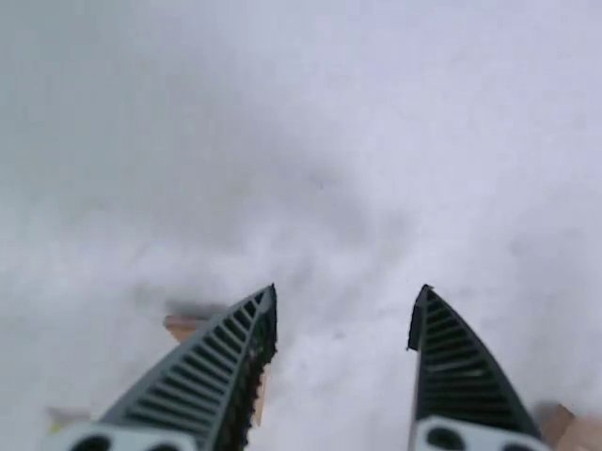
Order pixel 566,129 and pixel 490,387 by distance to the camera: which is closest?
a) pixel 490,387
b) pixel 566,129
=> a
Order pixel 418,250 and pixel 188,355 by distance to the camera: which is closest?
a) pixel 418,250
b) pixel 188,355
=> b
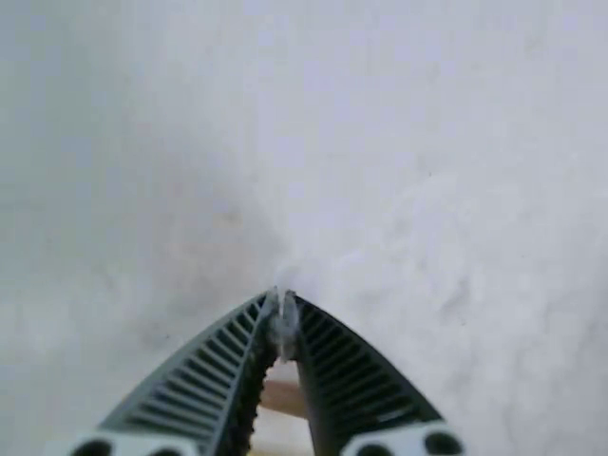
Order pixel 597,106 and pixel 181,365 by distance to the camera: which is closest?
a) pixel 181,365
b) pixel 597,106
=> a
